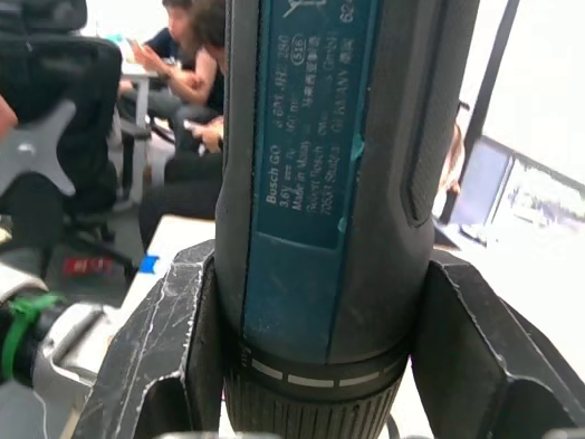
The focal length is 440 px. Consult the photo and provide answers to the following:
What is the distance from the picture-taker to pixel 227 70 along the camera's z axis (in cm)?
6.3

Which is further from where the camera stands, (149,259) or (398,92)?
(149,259)

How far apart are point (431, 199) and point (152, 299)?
45 millimetres

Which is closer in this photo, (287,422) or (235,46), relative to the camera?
(235,46)

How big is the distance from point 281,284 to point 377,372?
27mm

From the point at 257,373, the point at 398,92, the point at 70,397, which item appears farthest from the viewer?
the point at 70,397

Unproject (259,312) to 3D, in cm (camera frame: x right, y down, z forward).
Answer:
(-0.5, 1.5, 7.0)

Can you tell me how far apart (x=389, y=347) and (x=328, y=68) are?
0.048 m

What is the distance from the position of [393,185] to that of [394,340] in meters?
0.030

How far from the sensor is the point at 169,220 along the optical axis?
0.606 m

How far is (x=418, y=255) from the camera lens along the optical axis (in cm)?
6.9

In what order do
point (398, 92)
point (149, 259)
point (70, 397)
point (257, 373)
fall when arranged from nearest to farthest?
point (398, 92) → point (257, 373) → point (70, 397) → point (149, 259)

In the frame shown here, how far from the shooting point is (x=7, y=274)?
0.275 metres

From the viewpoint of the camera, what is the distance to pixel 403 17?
0.054 meters

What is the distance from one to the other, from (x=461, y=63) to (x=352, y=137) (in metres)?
0.020

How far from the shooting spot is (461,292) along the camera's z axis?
0.069 meters

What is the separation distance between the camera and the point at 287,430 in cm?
8.3

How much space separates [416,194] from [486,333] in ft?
0.070

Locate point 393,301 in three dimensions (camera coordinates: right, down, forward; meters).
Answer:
(0.016, 0.013, 0.070)

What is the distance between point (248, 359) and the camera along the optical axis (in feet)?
0.252

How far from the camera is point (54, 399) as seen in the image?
9.91 inches

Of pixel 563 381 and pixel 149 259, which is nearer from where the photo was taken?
pixel 563 381

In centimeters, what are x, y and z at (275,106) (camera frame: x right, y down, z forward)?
(-0.2, -1.5, 5.8)
